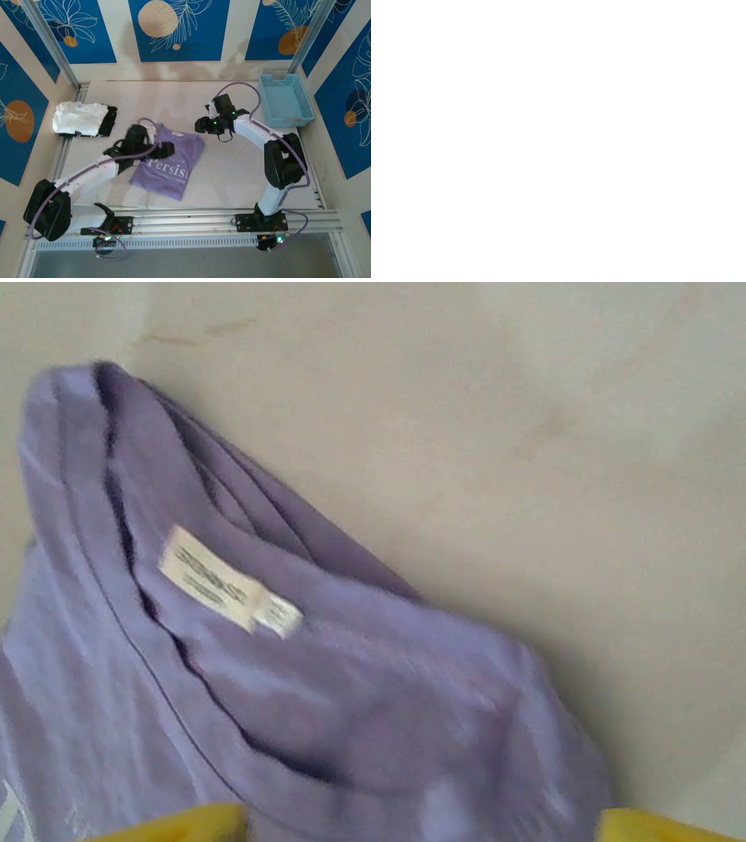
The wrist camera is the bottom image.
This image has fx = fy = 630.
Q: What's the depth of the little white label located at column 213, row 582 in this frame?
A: 19.8 centimetres
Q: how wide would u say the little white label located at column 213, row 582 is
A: 1.5 centimetres
